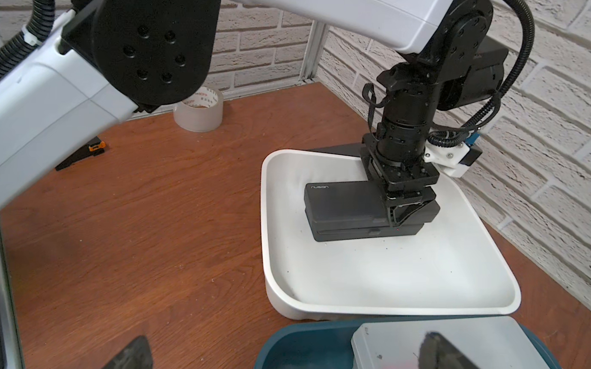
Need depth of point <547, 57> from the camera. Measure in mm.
Approximately 474 mm.
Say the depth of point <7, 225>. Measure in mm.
Approximately 359 mm.
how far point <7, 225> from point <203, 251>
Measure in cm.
Approximately 24.7 cm.
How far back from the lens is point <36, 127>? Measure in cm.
Approximately 17.1 cm.
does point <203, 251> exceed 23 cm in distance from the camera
Yes.
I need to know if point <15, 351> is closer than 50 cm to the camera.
Yes.
